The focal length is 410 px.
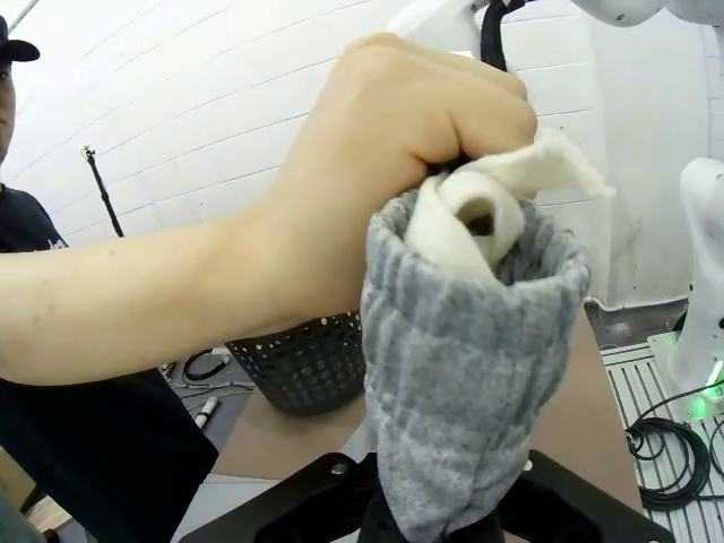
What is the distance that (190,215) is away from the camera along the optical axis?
2.00 meters

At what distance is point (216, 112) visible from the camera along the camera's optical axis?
1.70 metres

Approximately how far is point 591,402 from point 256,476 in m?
0.48

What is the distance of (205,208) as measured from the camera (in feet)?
6.42

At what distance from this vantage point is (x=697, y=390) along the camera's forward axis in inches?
20.39

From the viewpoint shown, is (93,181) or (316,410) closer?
(316,410)

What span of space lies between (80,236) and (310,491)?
2.83 m

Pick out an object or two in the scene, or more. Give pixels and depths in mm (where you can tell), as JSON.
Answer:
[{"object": "fist", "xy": [397, 147]}, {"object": "grey fabric", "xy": [459, 375], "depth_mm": 64}]

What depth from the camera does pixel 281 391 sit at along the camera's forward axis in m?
0.56

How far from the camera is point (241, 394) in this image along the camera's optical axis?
2.00m

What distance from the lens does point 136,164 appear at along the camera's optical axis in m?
1.90

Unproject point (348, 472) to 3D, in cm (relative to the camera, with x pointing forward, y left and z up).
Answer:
(9.5, 0.3, -4.9)

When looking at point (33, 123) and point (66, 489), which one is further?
point (33, 123)

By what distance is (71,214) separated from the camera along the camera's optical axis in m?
2.15

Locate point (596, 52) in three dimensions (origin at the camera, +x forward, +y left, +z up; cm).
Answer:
(125.7, -93.7, 89.1)

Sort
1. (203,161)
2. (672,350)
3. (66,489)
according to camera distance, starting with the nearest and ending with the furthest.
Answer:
(66,489), (672,350), (203,161)

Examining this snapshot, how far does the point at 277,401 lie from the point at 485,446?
21.75 inches

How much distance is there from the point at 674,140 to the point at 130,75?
101.32 inches
